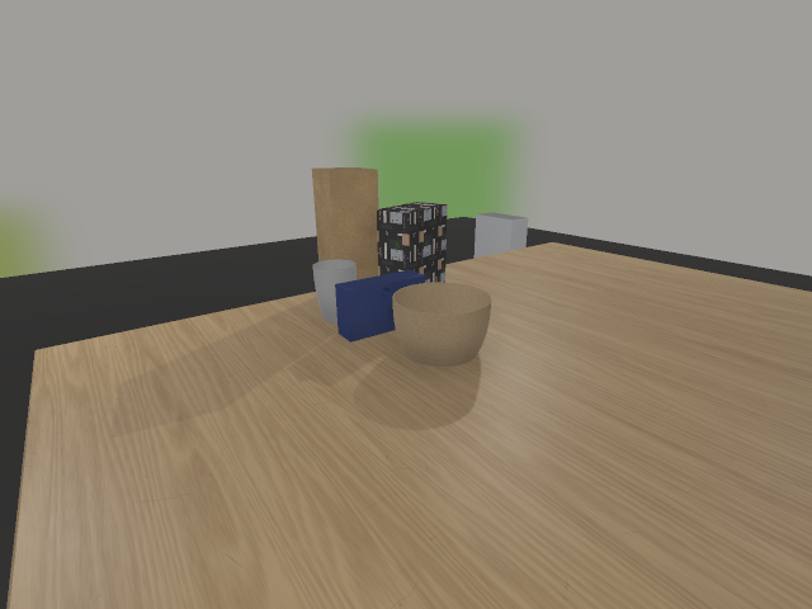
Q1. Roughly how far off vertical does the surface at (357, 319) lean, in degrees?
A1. 0

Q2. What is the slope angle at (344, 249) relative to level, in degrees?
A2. 90

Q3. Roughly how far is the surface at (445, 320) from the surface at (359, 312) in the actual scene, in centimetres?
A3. 13.5

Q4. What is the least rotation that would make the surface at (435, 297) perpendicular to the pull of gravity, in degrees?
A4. 86

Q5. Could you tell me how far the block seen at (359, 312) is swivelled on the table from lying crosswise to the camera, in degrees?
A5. 35

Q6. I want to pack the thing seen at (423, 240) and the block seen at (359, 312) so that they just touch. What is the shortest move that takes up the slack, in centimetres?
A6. 1.0

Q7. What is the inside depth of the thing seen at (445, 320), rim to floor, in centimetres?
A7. 5.9

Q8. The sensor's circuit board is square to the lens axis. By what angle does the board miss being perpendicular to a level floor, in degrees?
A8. 20

